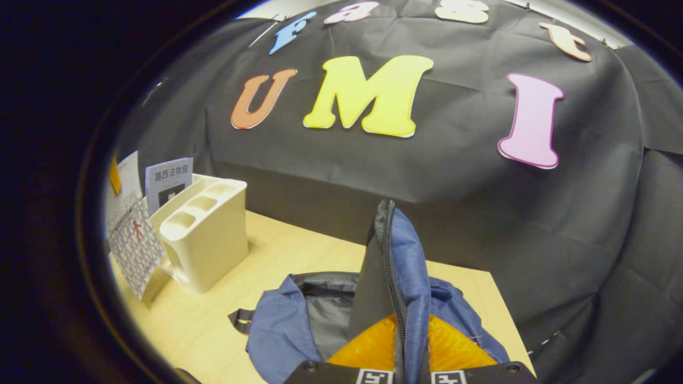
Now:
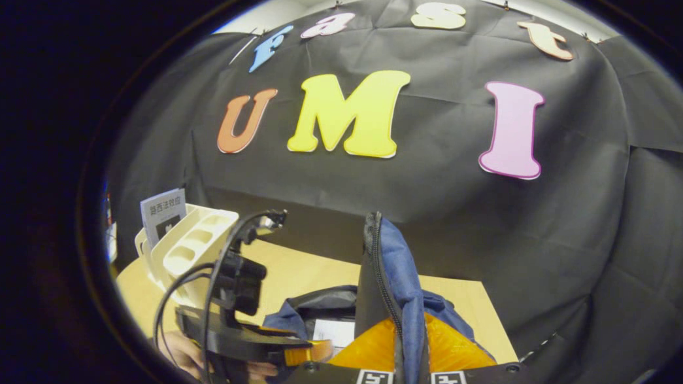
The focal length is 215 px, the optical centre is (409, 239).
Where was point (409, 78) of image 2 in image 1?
[432, 63]
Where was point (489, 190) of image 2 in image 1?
[506, 177]
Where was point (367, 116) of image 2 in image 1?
[388, 97]
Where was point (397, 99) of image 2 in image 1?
[419, 82]
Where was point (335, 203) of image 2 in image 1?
[348, 180]
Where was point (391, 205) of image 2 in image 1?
[405, 185]
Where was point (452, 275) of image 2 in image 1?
[462, 263]
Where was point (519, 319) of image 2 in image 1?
[524, 314]
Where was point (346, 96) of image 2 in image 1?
[367, 77]
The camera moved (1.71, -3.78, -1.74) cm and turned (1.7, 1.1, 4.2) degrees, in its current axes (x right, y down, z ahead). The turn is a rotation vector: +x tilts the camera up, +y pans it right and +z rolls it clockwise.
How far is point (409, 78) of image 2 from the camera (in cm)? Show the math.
Same point in image 1: (432, 63)
Lens distortion: too large to triangulate
Depth ~ 43.8 cm
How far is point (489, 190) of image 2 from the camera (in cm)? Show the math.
Same point in image 1: (506, 177)
Lens distortion: too large to triangulate
Depth ~ 49.7 cm
